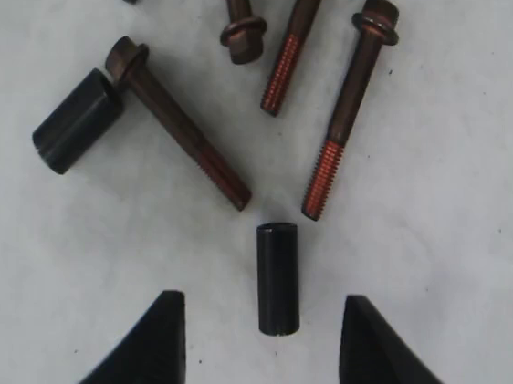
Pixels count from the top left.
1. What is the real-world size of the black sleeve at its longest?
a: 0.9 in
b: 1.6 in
b
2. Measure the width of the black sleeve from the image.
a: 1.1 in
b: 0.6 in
b
